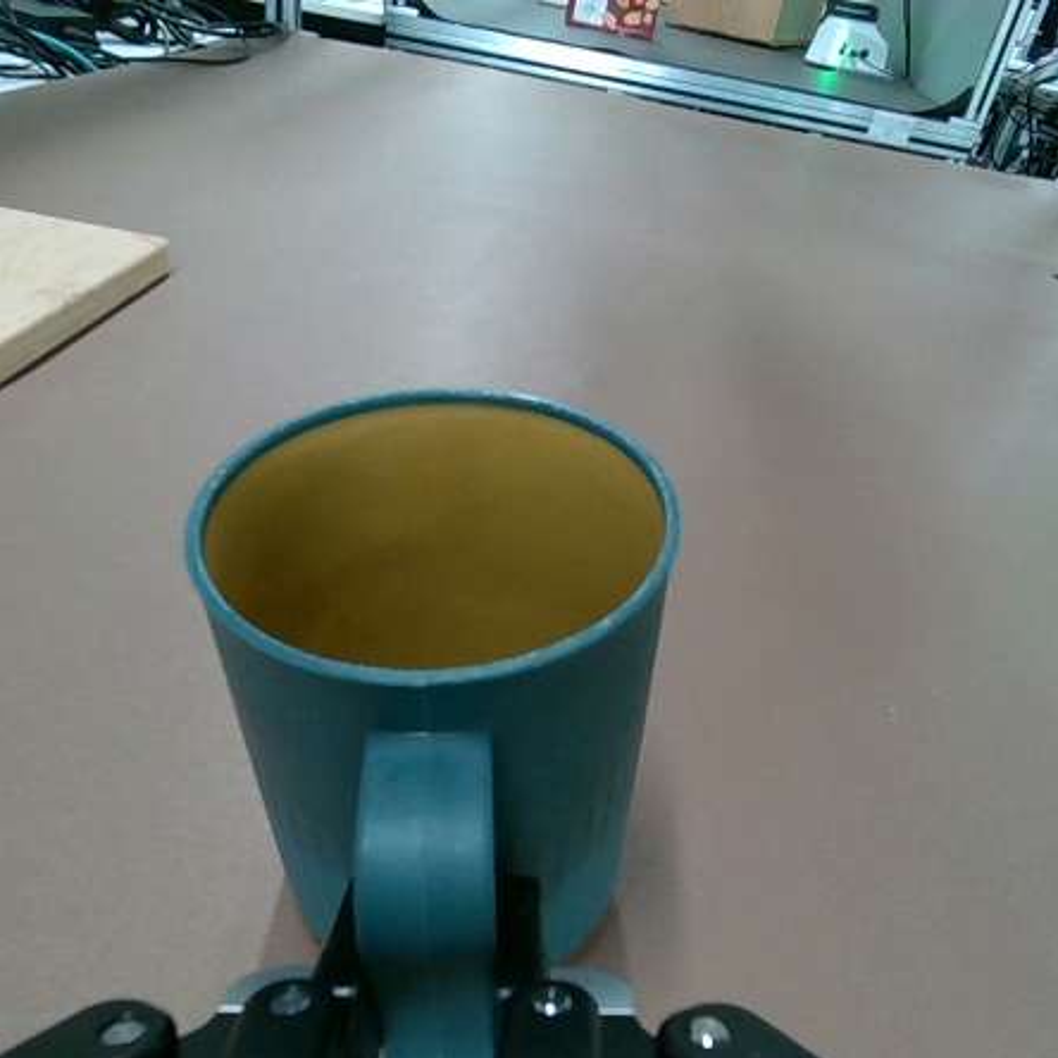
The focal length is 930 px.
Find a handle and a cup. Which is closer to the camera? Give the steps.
Handle: at (427, 935), depth: about 11.5 cm
Cup: at (432, 570), depth: about 18.7 cm
Compare the depths: 11.5 < 18.7
Closer to the camera: handle
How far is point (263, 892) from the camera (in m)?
0.202
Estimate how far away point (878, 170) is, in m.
1.131
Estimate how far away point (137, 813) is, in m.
0.213
